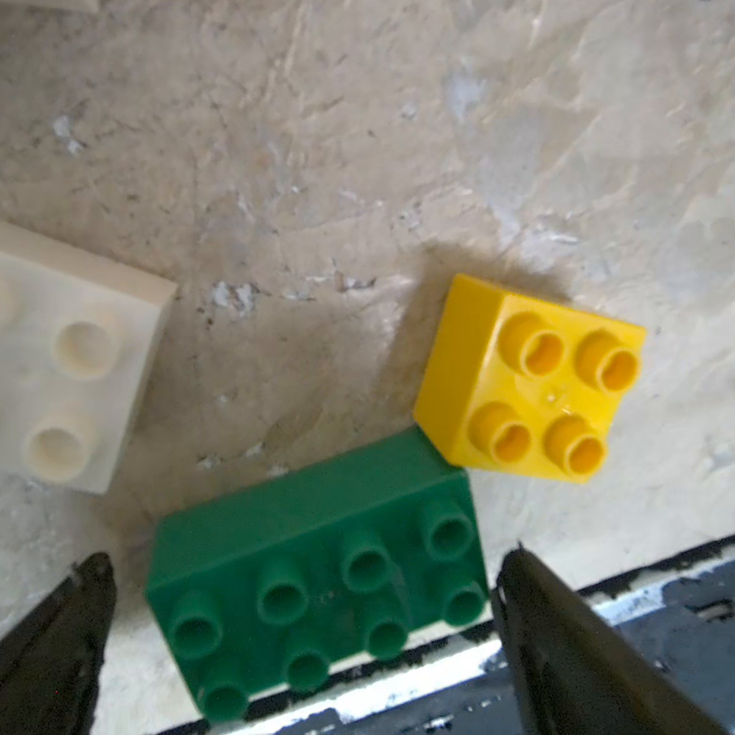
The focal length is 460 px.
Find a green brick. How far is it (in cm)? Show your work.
Location: (301, 573)
Opposite edges: (163, 632), (475, 517)
Apparent size = √((475 − 163)² + (632 − 517)²) = 333 px
Actual size ≈ 6.0 cm
Distance = focal length × actual size ÷ apparent size = 460 × 6.0 ÷ 333 = 8.3 cm
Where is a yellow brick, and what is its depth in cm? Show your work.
Location: (530, 373)
Opposite edges: (502, 471), (552, 303)
Apparent size = √((552 − 502)² + (471 − 303)²) = 175 px
Actual size ≈ 3.0 cm
Distance = focal length × actual size ÷ apparent size = 460 × 3.0 ÷ 175 = 7.9 cm
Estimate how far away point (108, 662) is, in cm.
10.7
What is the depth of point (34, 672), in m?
0.070
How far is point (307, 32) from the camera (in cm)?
8.1
